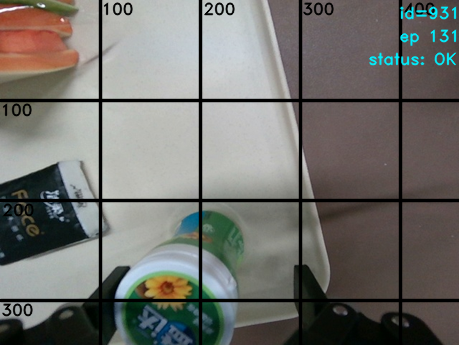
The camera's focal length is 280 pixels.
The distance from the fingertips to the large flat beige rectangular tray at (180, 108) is 11 centimeters.
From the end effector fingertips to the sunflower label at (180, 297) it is 4 centimeters.
